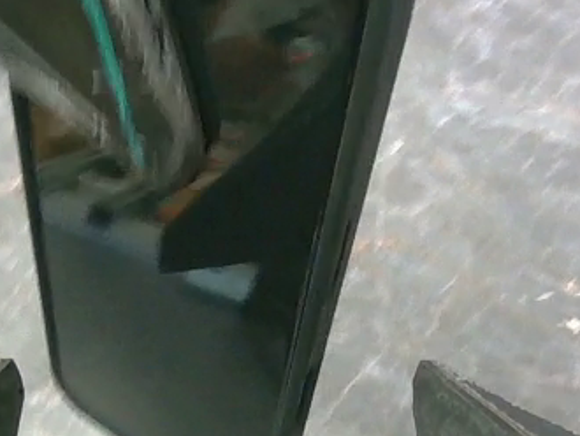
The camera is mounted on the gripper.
[request] please estimate depth for the point at column 545, row 160
[reply] That's 475 mm.
[request] Can you tell me which is farther away, the point at column 64, row 143 or the point at column 496, row 211?
[reply] the point at column 496, row 211
[request] Which is closest to the camera between the point at column 577, row 275 and the point at column 195, row 94?
[reply] The closer one is the point at column 195, row 94.
[request] I need the actual distance from the point at column 64, row 143 to the point at column 496, row 211, not the on-screen one.
[reply] Best guess: 371 mm.
